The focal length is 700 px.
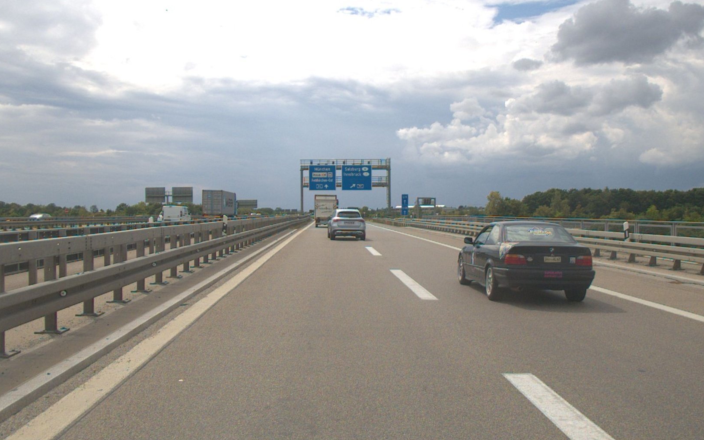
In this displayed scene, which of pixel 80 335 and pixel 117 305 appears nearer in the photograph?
pixel 80 335

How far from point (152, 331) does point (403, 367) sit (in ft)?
11.4

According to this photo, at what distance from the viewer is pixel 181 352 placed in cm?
736

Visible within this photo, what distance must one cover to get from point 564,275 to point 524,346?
3.09 metres

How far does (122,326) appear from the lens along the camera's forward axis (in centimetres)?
856

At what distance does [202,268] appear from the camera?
16.6 meters

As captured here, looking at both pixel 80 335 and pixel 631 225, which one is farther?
pixel 631 225

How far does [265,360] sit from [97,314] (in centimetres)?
338

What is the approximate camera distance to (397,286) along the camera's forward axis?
45.9 ft

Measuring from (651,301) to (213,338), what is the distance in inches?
310

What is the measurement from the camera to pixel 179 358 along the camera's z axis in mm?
7018

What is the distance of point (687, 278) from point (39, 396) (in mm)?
14618

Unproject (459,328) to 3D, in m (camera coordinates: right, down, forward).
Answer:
(1.39, 1.34, 9.08)

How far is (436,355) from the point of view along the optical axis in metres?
7.39

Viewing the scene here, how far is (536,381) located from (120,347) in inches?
172

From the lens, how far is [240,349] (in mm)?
7624

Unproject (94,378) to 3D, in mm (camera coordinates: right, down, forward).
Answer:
(-2284, 1340, 6196)

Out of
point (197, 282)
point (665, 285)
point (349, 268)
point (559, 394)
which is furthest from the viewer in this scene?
point (349, 268)

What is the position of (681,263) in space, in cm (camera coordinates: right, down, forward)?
(845, 105, 1805)

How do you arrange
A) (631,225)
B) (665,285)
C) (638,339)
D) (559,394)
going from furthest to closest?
1. (631,225)
2. (665,285)
3. (638,339)
4. (559,394)

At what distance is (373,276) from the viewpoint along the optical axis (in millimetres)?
16086

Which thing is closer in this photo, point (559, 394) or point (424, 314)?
point (559, 394)

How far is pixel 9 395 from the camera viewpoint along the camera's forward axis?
17.4ft
